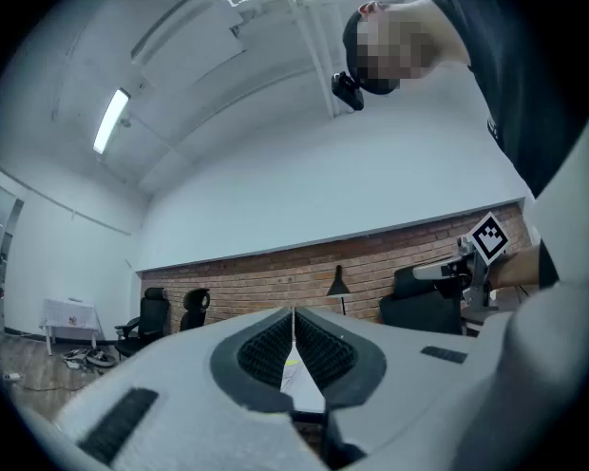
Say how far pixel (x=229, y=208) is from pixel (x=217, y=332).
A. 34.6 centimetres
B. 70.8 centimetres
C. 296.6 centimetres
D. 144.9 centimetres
D
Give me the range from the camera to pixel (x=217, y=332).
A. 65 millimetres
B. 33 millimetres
A
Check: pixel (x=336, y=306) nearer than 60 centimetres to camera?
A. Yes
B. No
B
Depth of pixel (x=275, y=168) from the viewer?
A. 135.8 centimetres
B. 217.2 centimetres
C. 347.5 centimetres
A
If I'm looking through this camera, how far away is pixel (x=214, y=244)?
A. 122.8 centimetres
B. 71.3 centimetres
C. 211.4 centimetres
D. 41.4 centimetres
A
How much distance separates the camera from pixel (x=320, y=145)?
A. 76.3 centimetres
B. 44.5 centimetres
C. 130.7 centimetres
C
